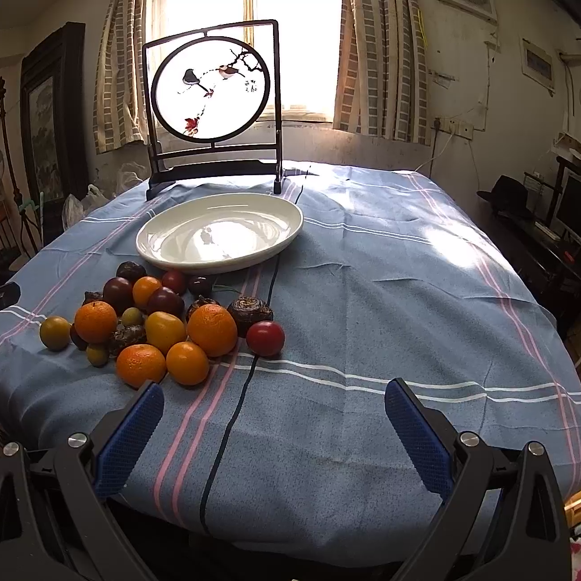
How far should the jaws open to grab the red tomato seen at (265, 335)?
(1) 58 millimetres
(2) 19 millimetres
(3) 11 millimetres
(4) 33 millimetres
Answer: 4
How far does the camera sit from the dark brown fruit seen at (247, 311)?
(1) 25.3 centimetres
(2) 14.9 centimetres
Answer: 1
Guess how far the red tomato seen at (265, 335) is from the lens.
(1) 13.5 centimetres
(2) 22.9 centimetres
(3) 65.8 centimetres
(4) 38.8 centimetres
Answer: 2
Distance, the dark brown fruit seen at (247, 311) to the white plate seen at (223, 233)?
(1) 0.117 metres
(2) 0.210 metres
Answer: 2
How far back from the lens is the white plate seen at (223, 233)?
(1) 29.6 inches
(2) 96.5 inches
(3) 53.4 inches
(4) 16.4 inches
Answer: 4
